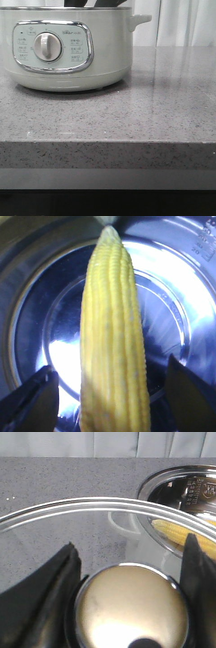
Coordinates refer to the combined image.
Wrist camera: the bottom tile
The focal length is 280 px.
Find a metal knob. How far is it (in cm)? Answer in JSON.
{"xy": [132, 610], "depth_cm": 9.5}
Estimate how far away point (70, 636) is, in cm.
9.1
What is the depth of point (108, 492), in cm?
62.9
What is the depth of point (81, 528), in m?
0.525
